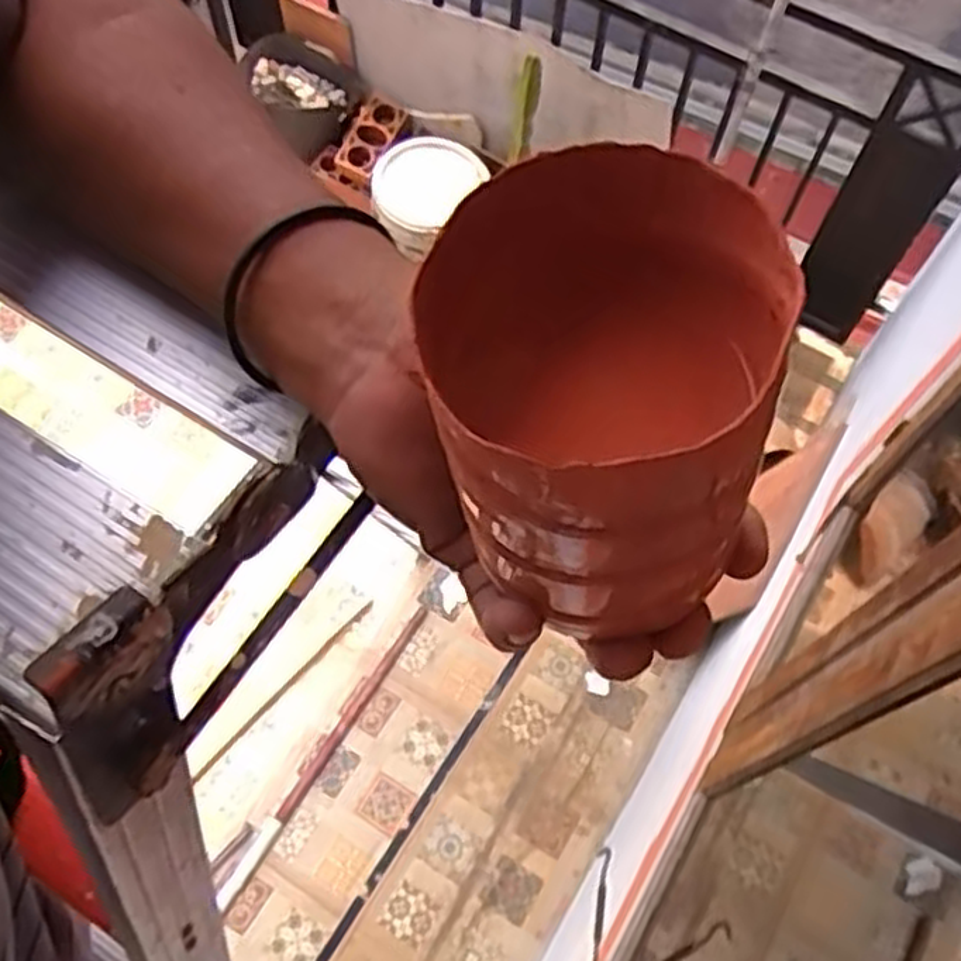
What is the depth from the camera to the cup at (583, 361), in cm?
24.9
